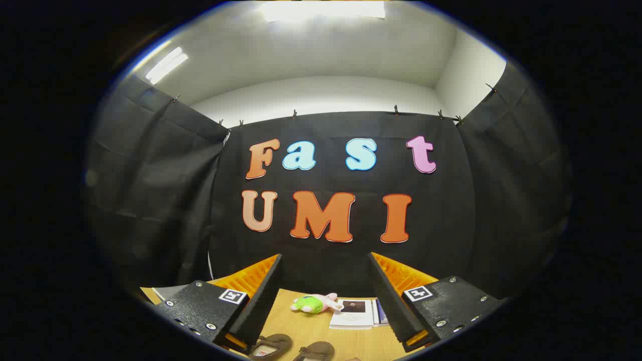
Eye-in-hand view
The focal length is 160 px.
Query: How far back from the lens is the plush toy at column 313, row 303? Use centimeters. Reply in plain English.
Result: 49.6 cm or so.
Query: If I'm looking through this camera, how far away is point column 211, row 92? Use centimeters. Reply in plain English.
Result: 185.1 cm or so.
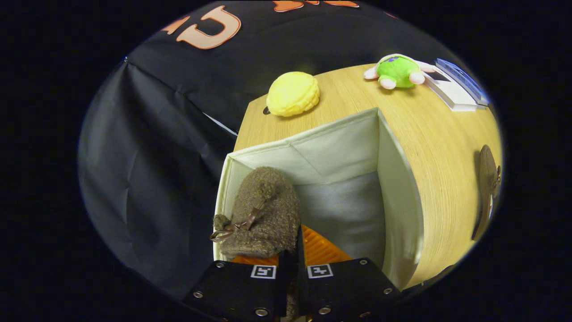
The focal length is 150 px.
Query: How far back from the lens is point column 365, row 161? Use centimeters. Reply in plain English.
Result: 18.3 cm or so.
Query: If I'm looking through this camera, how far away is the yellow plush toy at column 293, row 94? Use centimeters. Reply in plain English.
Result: 31.7 cm or so.
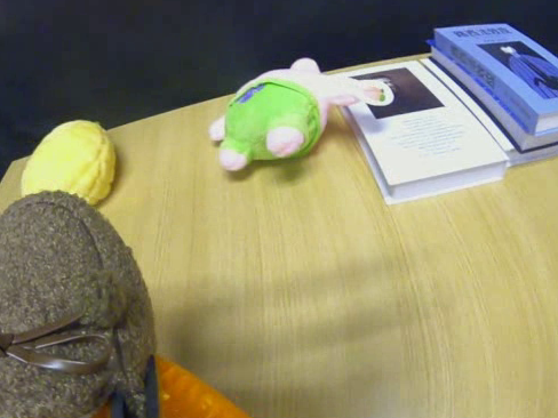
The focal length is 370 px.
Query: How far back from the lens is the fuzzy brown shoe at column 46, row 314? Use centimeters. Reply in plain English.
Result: 10.5 cm or so.
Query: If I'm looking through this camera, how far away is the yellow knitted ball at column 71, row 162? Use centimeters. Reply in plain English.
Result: 45.9 cm or so.
